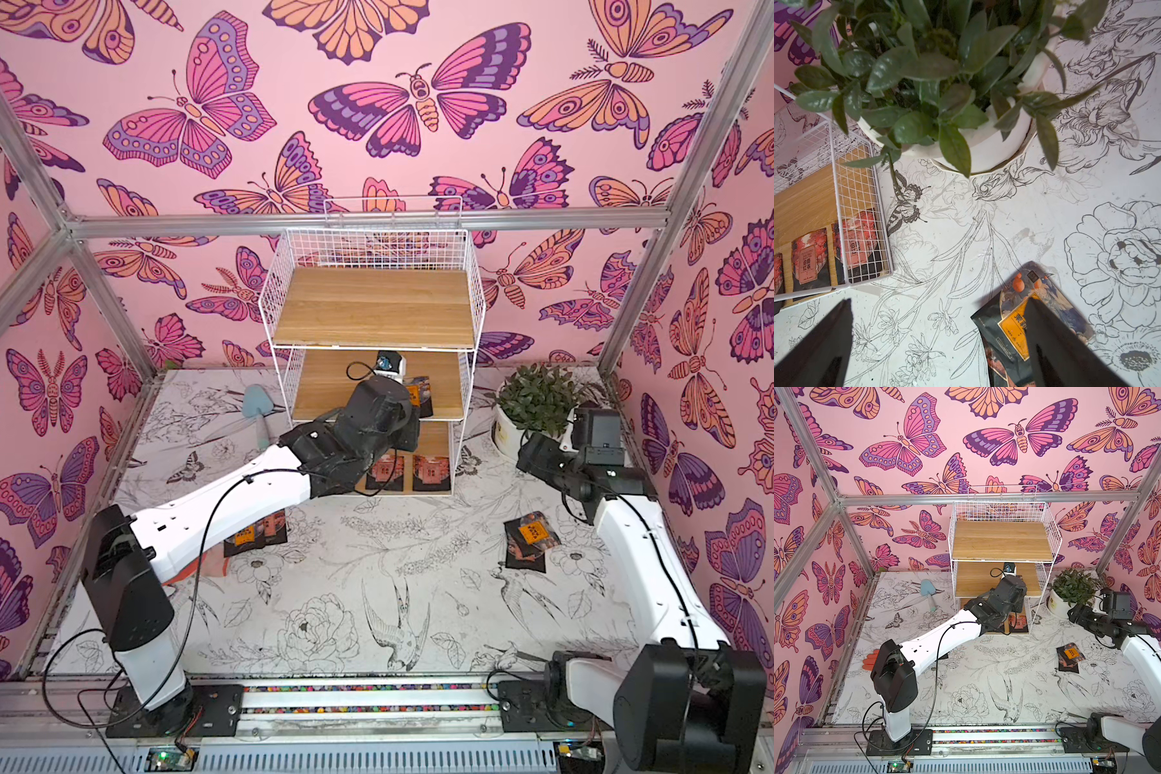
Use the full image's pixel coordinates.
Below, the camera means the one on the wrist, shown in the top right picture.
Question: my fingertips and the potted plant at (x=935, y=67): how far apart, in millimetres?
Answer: The separation between the fingertips and the potted plant at (x=935, y=67) measures 101 mm.

